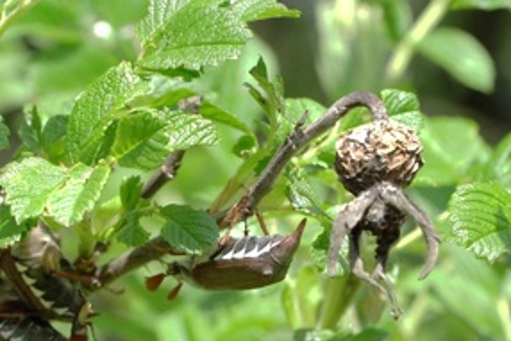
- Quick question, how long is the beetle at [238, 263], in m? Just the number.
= 0.027
